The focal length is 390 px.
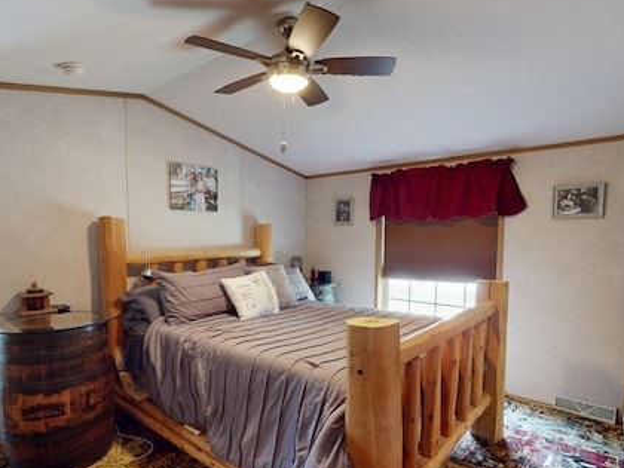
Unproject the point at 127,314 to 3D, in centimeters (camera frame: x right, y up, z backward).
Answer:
(-128, -56, -255)

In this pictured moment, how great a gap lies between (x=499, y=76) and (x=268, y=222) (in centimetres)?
233

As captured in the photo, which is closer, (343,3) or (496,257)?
(343,3)

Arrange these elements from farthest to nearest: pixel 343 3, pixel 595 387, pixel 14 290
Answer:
pixel 595 387 > pixel 14 290 > pixel 343 3

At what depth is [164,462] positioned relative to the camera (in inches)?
83.3

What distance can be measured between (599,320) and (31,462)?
147 inches

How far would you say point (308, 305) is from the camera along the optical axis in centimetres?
304

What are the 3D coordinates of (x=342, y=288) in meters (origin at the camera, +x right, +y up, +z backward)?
(0.31, -0.62, -4.23)

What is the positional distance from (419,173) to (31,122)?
3007mm

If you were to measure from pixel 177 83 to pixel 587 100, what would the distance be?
2570mm

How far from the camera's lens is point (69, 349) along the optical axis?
1.94 m

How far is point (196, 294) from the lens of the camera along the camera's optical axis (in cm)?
250

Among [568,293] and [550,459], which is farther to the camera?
[568,293]

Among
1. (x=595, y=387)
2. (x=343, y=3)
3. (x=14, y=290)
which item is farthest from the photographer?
(x=595, y=387)

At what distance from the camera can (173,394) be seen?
2.08 m

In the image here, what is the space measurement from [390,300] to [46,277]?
119 inches

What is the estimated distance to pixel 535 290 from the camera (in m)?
3.17

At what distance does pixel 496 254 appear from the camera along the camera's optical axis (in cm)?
335

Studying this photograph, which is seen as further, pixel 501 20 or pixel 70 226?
pixel 70 226

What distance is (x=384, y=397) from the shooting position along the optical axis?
1255mm

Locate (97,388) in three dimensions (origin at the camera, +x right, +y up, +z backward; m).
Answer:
(-1.22, -0.88, -2.05)

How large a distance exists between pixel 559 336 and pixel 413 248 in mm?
1337

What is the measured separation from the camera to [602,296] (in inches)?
115
